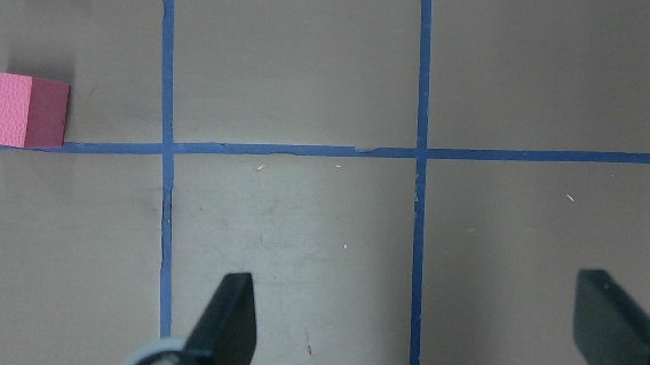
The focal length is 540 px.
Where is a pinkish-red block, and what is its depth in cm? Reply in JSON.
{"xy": [34, 103], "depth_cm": 44.6}
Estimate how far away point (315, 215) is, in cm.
51.3
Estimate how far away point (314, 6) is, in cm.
50.2
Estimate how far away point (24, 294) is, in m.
0.50
